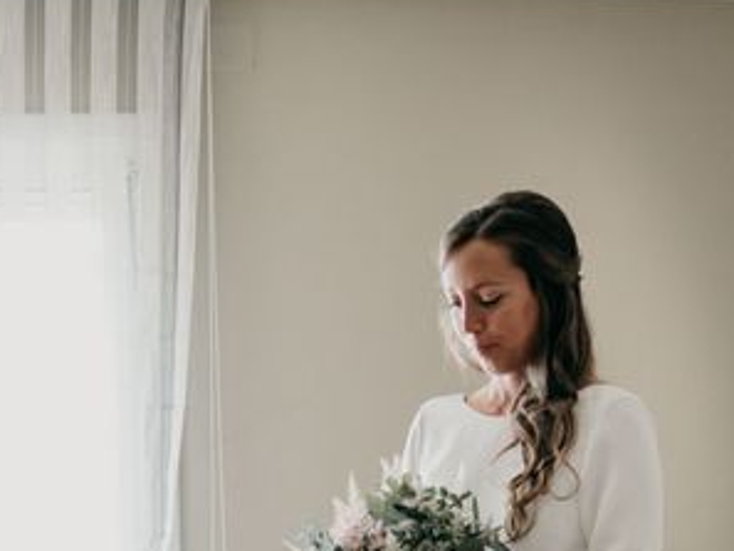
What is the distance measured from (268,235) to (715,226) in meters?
1.11

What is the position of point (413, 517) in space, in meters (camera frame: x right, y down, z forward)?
(0.07, 0.34, 1.87)

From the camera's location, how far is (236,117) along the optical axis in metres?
3.25

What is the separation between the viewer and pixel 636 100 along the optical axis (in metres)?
3.19

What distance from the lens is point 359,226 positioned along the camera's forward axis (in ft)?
10.6

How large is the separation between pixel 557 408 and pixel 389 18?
1.49 meters

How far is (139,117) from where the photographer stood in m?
3.21

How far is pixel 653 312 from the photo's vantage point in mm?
3215

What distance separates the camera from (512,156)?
321 cm

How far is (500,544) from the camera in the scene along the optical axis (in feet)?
6.21

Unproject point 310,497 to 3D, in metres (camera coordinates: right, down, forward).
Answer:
(-0.14, 0.55, 3.29)

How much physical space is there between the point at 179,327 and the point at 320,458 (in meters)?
0.47

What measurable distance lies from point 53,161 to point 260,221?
50 centimetres

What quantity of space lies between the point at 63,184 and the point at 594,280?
1.30 metres

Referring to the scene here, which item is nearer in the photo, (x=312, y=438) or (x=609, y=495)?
(x=609, y=495)

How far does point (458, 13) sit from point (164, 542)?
1457 millimetres

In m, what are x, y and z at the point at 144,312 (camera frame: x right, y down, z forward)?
(-0.52, 0.09, 3.20)

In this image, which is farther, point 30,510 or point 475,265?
point 30,510

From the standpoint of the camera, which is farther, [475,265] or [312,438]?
[312,438]

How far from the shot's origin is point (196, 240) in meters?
3.25

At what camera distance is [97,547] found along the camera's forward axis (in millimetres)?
3278
